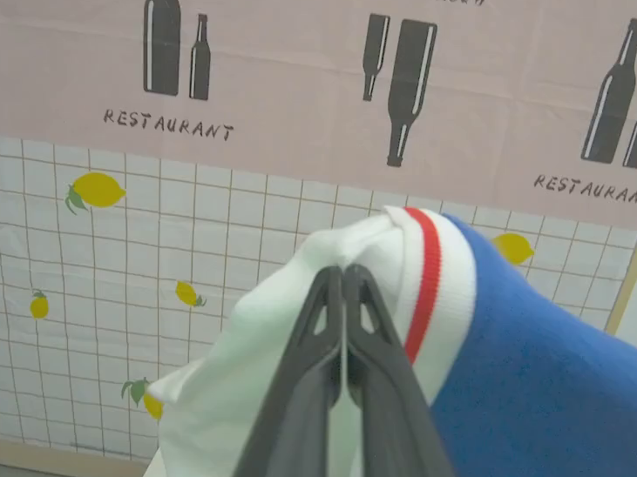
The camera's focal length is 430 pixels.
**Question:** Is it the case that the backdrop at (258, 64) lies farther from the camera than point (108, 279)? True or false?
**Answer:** False

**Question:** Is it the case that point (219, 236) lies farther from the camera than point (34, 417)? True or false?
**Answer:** False

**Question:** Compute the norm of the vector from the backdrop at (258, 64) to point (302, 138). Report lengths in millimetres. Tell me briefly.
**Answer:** That's roughly 108 millimeters.

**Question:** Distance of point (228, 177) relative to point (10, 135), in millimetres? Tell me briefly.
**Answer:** Roughly 308 millimeters in a straight line.

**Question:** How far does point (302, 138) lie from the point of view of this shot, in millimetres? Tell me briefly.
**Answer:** 578 millimeters, roughly.

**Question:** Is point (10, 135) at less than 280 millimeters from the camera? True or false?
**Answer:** False

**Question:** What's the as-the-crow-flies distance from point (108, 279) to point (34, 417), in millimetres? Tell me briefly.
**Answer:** Roughly 327 millimeters.

